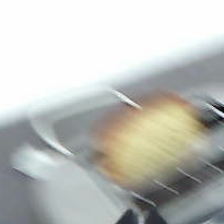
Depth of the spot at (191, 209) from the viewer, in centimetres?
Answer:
38.9 cm
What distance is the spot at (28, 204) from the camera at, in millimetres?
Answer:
670 mm
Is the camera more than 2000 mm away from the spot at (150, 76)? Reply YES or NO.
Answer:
NO
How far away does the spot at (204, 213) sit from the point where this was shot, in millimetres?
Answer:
385 mm
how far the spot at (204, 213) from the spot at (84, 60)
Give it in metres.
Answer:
0.525 m
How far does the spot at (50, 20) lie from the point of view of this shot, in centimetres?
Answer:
79.5 cm
